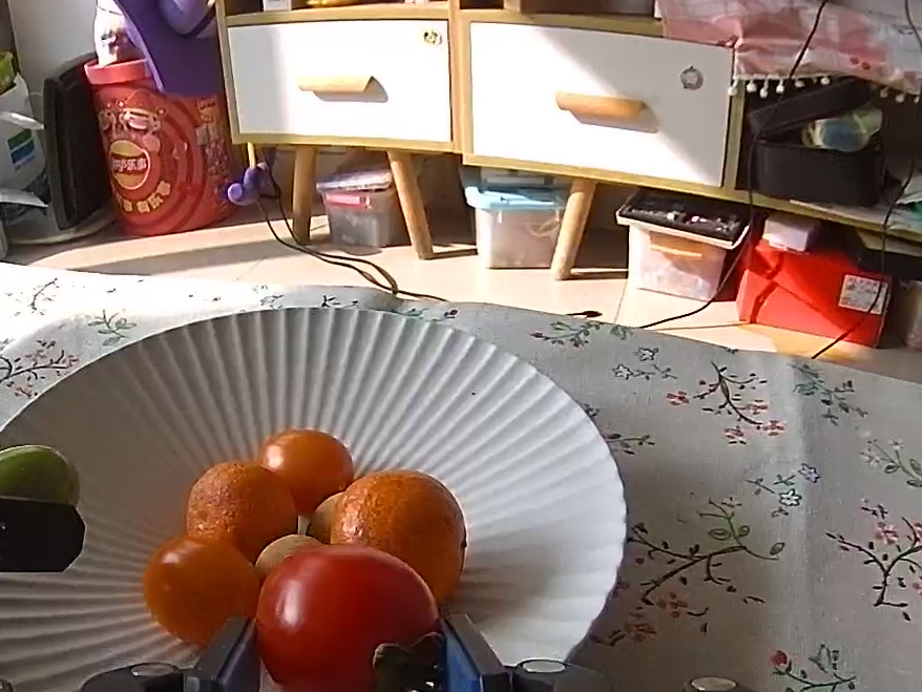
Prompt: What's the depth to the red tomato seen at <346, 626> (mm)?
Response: around 132 mm

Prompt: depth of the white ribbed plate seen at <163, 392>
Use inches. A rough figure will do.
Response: around 11 in

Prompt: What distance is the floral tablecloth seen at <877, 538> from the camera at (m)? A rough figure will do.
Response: around 0.23 m

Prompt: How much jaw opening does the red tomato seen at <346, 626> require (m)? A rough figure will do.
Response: around 0.03 m

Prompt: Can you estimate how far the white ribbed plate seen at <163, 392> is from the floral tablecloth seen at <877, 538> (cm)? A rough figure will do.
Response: around 27 cm

